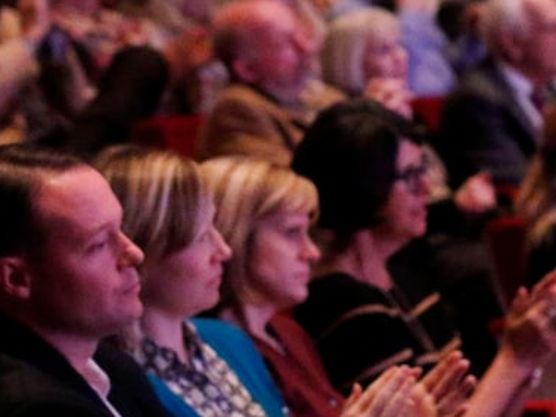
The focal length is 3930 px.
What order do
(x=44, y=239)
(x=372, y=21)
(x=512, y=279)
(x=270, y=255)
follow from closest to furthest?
(x=44, y=239) → (x=270, y=255) → (x=512, y=279) → (x=372, y=21)

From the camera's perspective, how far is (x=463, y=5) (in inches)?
399

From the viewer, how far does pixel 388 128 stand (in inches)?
228

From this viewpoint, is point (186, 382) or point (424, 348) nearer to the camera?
point (186, 382)

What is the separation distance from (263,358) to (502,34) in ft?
12.6

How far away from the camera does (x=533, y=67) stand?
887 cm

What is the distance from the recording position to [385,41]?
8.33m

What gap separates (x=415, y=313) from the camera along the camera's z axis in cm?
600

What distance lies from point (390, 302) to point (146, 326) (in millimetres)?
1091

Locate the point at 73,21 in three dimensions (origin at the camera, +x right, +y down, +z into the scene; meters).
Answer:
(-0.46, -0.42, 8.78)

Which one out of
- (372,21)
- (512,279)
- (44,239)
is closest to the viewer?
(44,239)

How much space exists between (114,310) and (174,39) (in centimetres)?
516

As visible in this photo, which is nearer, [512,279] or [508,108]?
[512,279]

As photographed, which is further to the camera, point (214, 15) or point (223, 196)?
point (214, 15)

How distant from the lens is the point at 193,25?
931cm

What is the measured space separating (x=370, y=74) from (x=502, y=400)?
2870 mm

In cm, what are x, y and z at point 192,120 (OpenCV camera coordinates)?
(-17, -18, 788)

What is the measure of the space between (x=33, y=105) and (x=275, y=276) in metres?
3.17

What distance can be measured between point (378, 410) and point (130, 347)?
0.30 m

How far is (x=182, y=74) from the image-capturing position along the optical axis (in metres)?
8.63

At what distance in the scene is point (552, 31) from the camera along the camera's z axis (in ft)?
29.0

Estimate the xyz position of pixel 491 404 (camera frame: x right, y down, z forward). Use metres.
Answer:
(0.30, 0.28, 5.51)

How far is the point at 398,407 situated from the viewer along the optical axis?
4583 mm
